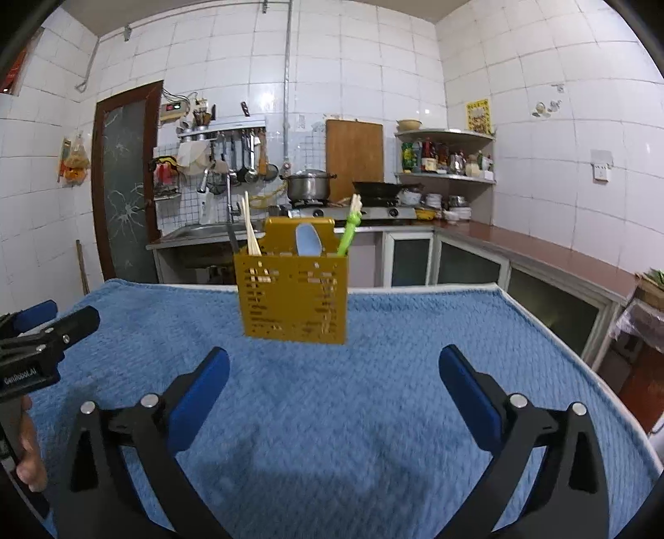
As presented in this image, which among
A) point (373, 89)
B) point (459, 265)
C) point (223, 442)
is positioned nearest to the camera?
point (223, 442)

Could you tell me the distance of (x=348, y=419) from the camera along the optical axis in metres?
0.223

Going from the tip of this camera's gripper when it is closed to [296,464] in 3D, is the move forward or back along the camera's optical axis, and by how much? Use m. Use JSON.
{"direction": "forward", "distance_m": 0.043}

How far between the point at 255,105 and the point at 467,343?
5.847ft

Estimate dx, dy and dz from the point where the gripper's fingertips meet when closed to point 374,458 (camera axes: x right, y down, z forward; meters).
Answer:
(0.036, 0.126, 0.049)

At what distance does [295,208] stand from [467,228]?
95.7 cm

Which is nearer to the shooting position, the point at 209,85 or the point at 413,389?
the point at 413,389

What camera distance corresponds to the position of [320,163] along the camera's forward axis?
1.644 m

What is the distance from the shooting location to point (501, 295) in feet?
1.550

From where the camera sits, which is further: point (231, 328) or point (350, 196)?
point (350, 196)

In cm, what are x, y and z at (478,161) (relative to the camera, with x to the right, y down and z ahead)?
(100.0, -75.2, 142.0)

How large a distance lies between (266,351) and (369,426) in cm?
17.5

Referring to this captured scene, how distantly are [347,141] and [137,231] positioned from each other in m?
1.669

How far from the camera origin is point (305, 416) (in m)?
0.227

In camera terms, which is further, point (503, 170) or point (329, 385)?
point (503, 170)

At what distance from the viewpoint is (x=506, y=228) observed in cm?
140.2

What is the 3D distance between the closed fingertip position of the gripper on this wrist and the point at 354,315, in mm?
302

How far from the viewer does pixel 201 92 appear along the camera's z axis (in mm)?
1265

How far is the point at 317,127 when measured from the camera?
1559mm

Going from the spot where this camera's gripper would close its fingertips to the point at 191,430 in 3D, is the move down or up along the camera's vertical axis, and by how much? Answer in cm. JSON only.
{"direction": "down", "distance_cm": 1.7}

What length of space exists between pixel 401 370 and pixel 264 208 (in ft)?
4.987

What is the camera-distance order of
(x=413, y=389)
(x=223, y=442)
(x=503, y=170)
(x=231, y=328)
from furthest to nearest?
(x=503, y=170) > (x=231, y=328) > (x=413, y=389) > (x=223, y=442)

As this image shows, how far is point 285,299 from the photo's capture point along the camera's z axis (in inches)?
13.17

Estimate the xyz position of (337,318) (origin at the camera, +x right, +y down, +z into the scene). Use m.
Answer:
(0.007, 0.062, 0.339)

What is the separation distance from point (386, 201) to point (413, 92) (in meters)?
1.123

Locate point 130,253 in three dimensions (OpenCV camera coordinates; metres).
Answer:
(-1.538, -0.144, 1.497)

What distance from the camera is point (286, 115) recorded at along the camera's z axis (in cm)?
147.1
